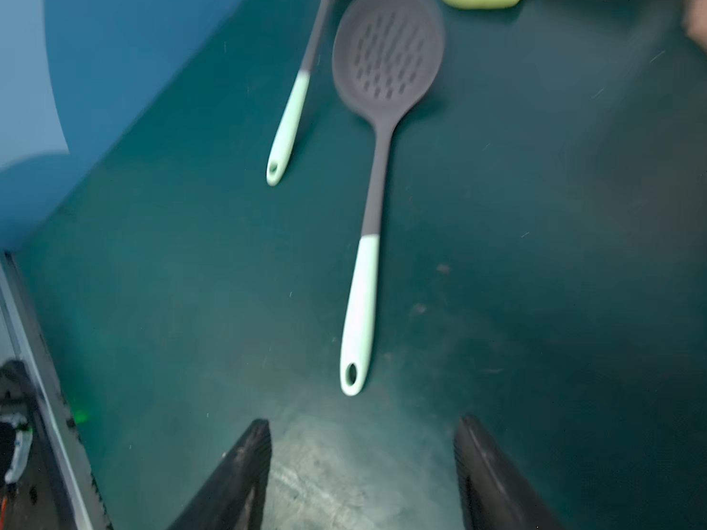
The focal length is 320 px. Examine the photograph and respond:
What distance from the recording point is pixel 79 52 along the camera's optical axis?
416 mm

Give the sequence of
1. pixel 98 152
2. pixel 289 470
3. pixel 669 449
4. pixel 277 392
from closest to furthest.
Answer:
1. pixel 669 449
2. pixel 289 470
3. pixel 277 392
4. pixel 98 152

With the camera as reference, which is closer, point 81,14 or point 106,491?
point 106,491

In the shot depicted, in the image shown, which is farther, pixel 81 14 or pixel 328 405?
pixel 81 14

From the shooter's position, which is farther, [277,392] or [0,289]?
[0,289]

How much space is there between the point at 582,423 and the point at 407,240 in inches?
5.93

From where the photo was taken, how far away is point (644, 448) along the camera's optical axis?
16.9cm

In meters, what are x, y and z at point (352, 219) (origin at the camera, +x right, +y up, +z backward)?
(-0.001, 0.038, -0.279)

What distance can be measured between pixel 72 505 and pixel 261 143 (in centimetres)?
34.3

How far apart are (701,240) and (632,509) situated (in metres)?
0.15

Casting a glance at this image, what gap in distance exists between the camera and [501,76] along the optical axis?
0.28 meters

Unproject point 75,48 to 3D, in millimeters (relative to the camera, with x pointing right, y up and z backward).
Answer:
(-368, 266, -413)

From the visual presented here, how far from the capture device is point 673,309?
0.609 feet

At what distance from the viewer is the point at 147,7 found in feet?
1.45

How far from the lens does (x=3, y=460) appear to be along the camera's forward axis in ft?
0.91

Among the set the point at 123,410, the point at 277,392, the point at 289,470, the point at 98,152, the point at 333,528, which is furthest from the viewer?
the point at 98,152

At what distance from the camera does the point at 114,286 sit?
0.35 meters

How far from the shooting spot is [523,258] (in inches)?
8.72

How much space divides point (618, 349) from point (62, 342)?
488mm

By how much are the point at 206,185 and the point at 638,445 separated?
40.5 cm

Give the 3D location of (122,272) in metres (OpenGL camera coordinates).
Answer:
(-0.254, -0.007, -0.351)

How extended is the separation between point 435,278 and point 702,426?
0.497 ft

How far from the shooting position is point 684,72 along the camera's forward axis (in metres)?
0.23
